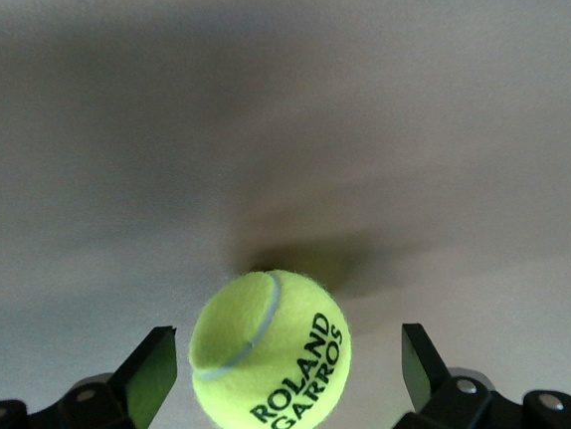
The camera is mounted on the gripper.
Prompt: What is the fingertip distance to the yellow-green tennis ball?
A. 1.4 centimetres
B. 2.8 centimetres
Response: B

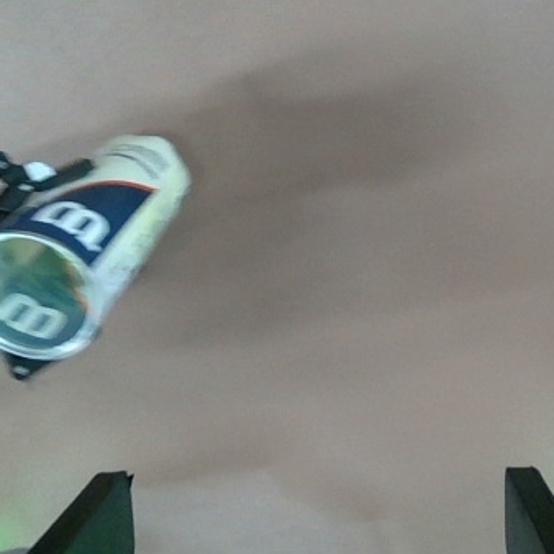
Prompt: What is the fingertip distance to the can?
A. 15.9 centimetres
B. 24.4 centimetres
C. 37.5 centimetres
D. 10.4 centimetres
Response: B

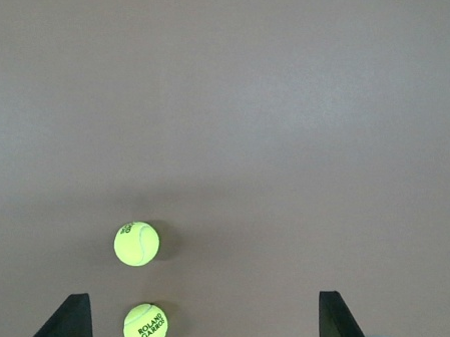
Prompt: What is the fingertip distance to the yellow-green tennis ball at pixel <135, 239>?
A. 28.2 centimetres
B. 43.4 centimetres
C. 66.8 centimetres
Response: B

